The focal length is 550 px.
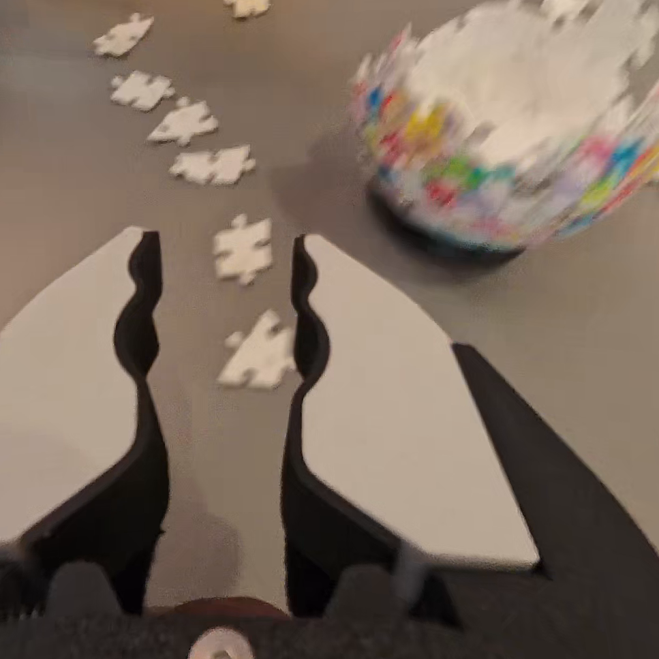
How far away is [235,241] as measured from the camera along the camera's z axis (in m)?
0.28

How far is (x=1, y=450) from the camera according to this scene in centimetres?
6.7

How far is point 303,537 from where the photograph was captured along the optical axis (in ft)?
0.26

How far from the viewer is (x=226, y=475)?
22.9 cm

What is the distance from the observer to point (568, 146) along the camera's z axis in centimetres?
20.4

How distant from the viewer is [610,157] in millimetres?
210

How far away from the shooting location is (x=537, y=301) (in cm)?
29.4

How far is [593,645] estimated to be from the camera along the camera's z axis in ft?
0.21

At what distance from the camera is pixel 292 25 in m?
0.37
